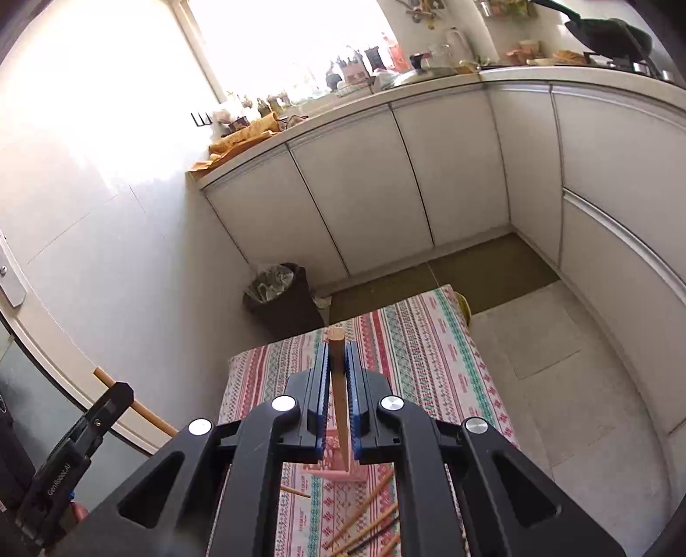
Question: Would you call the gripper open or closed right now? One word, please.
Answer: Closed

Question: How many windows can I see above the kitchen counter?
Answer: There is one window.

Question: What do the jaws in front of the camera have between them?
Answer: A wooden stick

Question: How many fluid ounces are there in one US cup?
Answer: 8 fluid ounces

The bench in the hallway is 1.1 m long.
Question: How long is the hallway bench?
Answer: 1.1 m

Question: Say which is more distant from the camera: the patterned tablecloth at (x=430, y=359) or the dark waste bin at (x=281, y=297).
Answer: the dark waste bin

